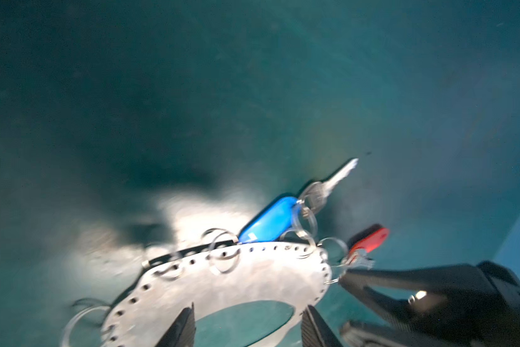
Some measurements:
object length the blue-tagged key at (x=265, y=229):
1.5 inches.
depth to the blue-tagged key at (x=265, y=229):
5.5 inches.
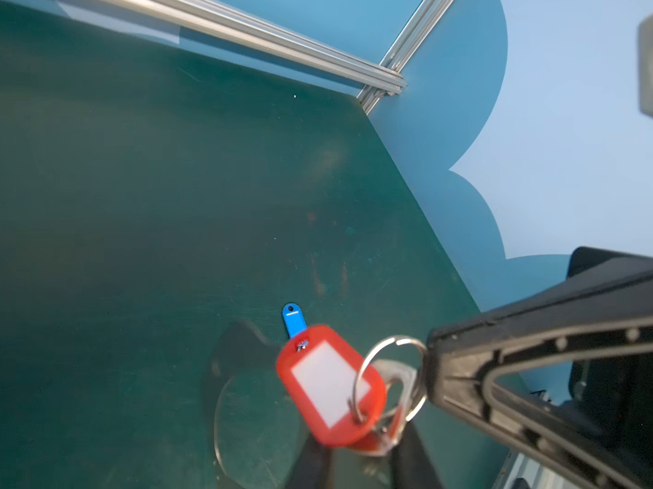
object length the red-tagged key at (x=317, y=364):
1.5 inches.
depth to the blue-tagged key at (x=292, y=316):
13.6 inches.
